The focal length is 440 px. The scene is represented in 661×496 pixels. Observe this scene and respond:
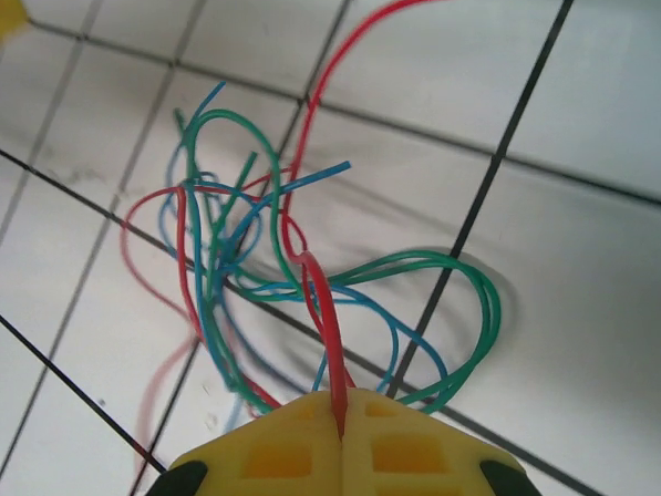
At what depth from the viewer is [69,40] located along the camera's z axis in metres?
0.315

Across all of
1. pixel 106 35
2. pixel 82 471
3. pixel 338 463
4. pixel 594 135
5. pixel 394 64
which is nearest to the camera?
pixel 338 463

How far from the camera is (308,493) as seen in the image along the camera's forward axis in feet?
0.185

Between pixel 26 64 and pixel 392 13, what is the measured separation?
11.55 inches

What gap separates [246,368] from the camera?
20.8cm

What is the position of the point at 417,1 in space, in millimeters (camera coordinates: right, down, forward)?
(40, -113, 201)

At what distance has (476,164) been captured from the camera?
0.178 meters

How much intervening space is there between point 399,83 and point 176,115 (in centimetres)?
13.4

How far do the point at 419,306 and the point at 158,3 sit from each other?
0.252m

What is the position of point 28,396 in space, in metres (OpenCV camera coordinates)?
(-0.190, 0.094, 0.272)

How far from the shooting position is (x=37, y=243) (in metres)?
0.293

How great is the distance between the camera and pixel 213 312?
8.70 inches

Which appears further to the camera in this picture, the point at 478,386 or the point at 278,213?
the point at 278,213

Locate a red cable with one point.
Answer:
(323,302)

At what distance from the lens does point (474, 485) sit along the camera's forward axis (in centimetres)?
5.7

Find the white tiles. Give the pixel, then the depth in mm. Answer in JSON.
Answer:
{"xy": [260, 260], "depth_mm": 215}

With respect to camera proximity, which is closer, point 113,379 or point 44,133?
point 113,379

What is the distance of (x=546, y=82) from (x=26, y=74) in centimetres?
36.1

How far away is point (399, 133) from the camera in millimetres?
195
